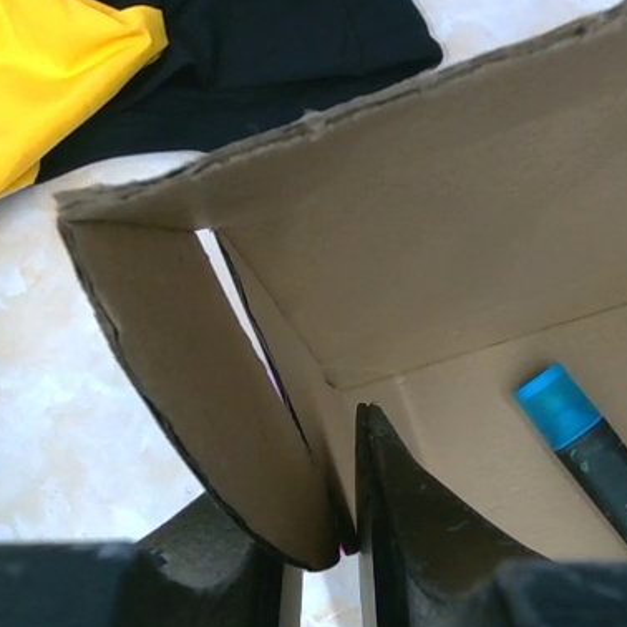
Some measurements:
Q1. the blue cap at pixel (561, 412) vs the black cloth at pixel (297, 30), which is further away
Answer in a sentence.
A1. Ranking the blue cap at pixel (561, 412) and the black cloth at pixel (297, 30) by depth, the farther comes out as the black cloth.

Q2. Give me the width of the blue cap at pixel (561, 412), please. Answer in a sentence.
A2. The width across the blue cap at pixel (561, 412) works out to 2.5 centimetres.

